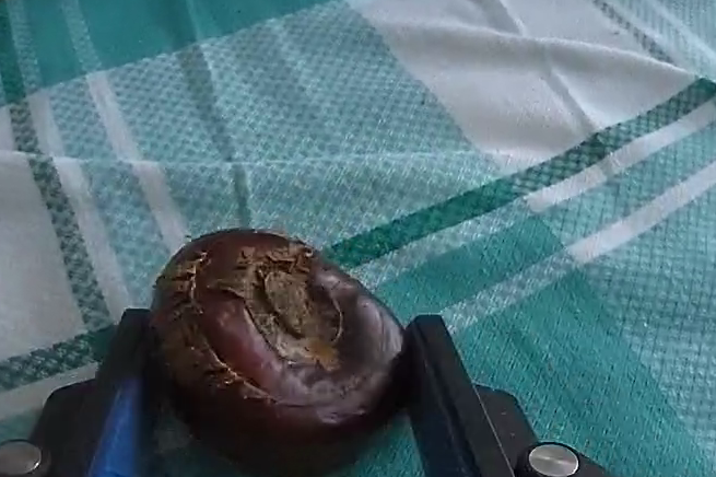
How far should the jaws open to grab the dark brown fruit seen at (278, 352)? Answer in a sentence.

For the dark brown fruit seen at (278, 352), the width is 4.4 centimeters.

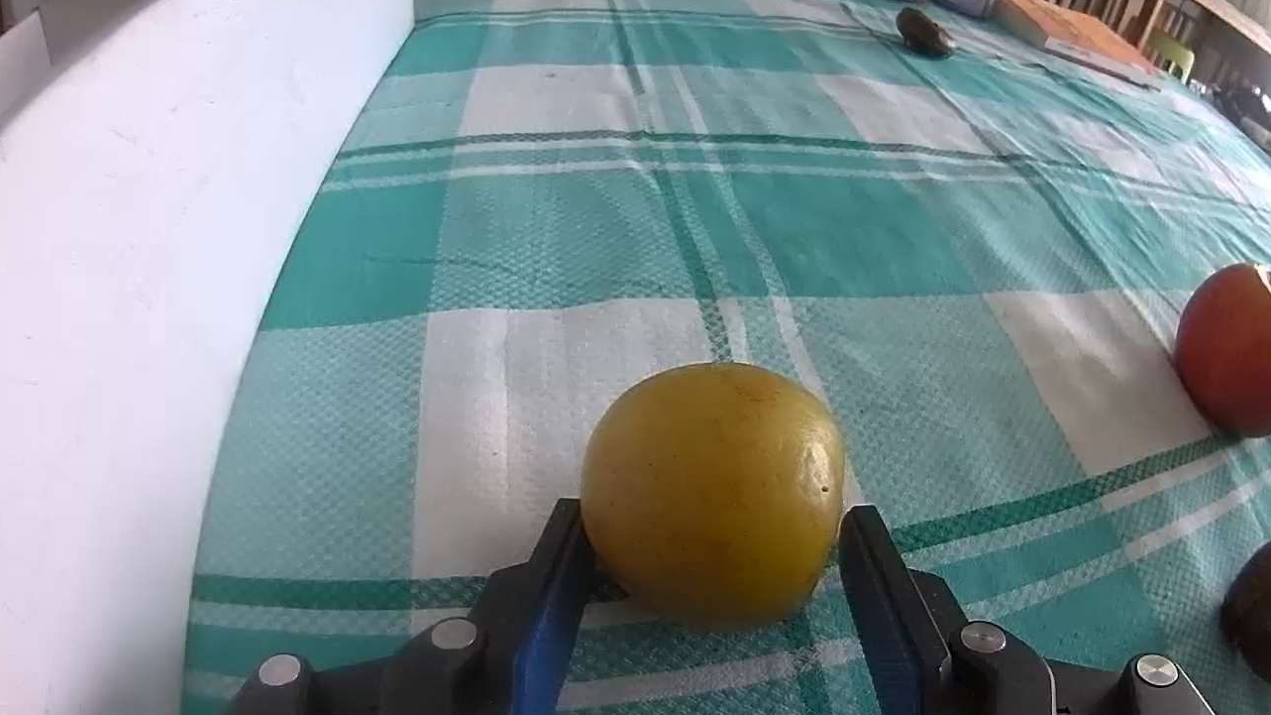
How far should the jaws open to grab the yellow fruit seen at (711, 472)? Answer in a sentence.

For the yellow fruit seen at (711, 472), the width is 4.3 centimeters.

